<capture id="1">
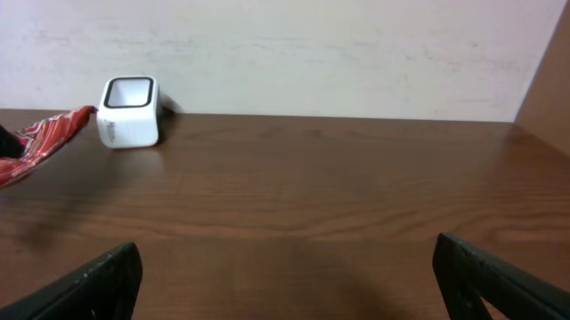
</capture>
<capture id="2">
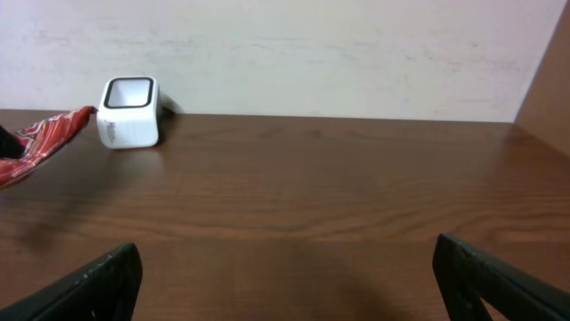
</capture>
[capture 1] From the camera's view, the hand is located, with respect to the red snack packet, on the right.
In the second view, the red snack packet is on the left.
